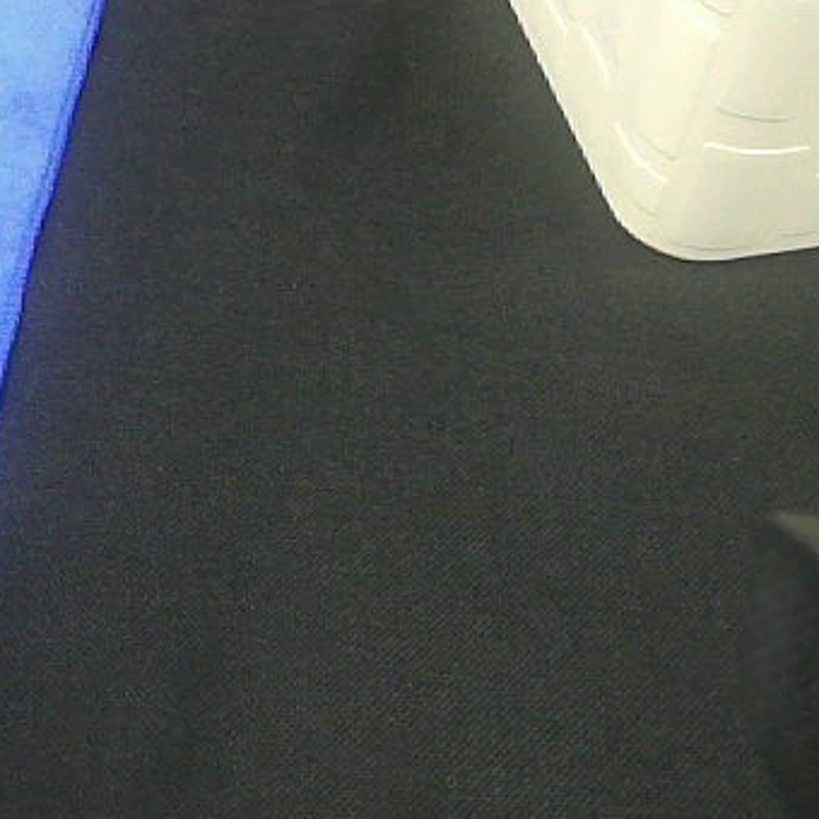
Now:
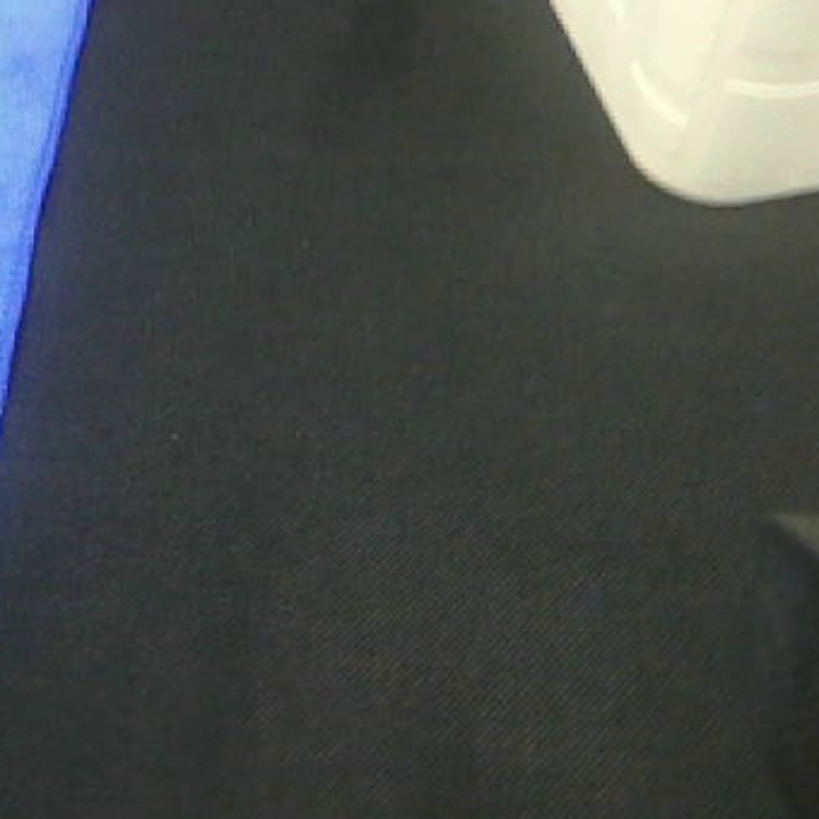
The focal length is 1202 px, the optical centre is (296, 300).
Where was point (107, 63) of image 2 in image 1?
[105, 104]
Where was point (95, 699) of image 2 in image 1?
[70, 726]
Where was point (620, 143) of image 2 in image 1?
[603, 198]
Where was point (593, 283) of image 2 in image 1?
[573, 333]
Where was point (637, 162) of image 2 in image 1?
[618, 217]
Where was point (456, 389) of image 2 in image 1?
[437, 431]
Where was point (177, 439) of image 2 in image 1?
[161, 471]
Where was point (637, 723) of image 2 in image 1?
[606, 766]
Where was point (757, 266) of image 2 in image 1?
[732, 322]
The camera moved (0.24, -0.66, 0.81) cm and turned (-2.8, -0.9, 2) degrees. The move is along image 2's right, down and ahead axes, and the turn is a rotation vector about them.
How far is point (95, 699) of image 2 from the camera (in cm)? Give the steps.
Same point in image 1: (70, 726)
Lens distortion: small
Corrected for the turn = (70, 726) rotated by (2.8, 0.9, -2) degrees = (107, 667)
Parallax in y = 667 - 699 = -32 px
Pixels from centre = 667 - 300 = 367 px
Depth = (focal length × move down - pixels from centre × move ahead) / parallax = (1202 × (-0.66) - 367 × 0.81) / (-32) = (-793.32 - 297.27) / (-32) = -1090.59 / (-32) = 34.1 cm
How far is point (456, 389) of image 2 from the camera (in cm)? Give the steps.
Same point in image 1: (437, 431)
Lens distortion: small
Corrected for the turn = (437, 431) rotated by (2.8, 0.9, -2) degrees = (459, 367)
Parallax in y = 367 - 389 = -22 px
Pixels from centre = 367 - 300 = 67 px
Depth = (focal length × move down - pixels from centre × move ahead) / parallax = (1202 × (-0.66) - 67 × 0.81) / (-22) = (-793.32 - 54.27) / (-22) = -847.59 / (-22) = 38.5 cm
